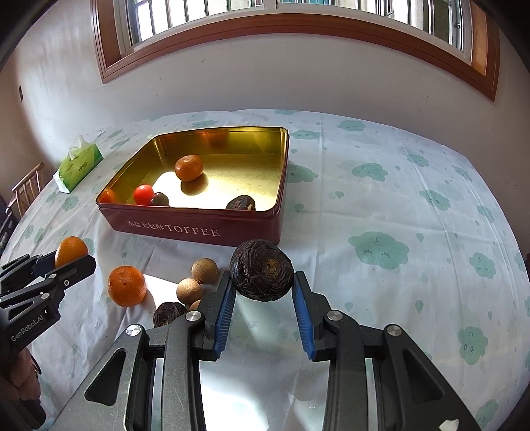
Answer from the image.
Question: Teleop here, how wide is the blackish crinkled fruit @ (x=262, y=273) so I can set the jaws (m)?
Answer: around 0.037 m

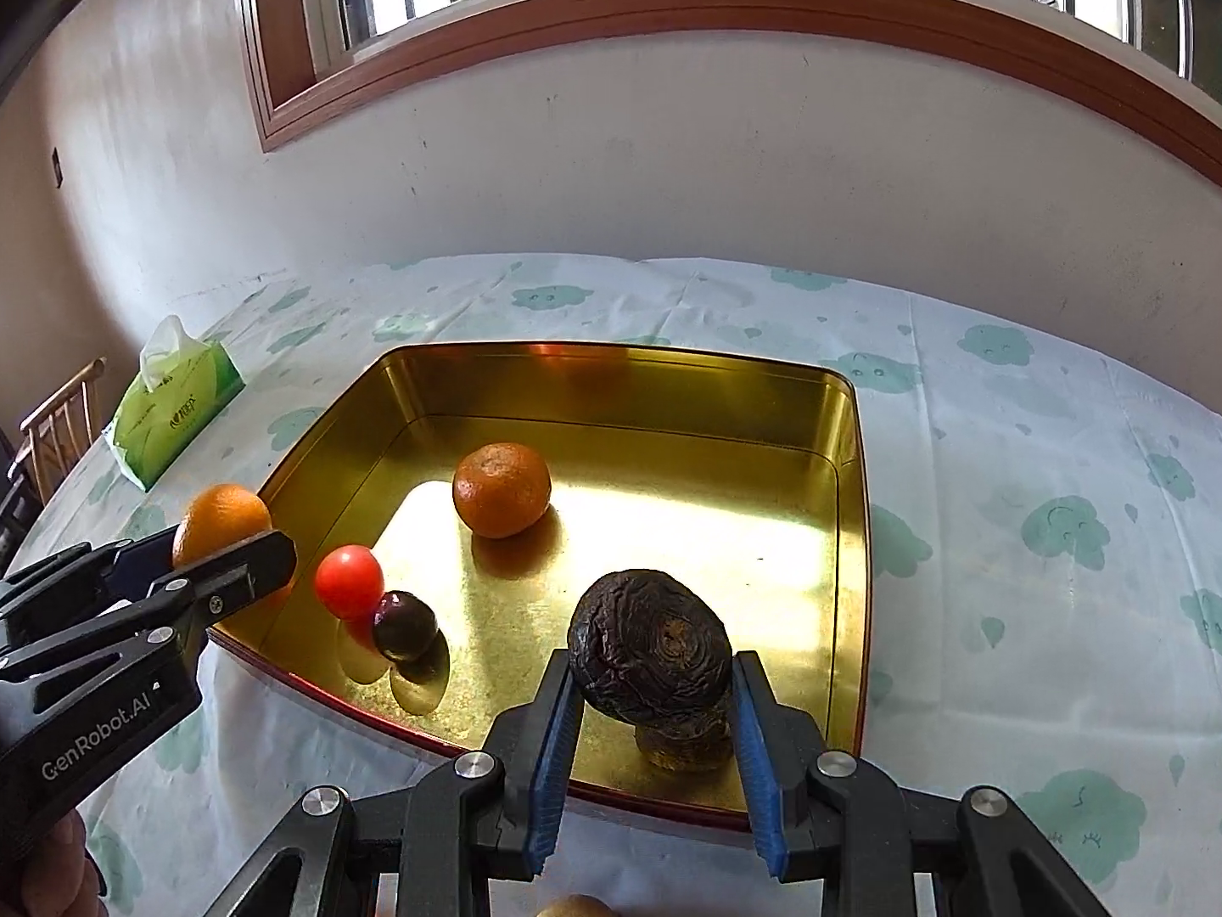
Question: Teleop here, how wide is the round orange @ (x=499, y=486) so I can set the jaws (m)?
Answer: around 0.041 m

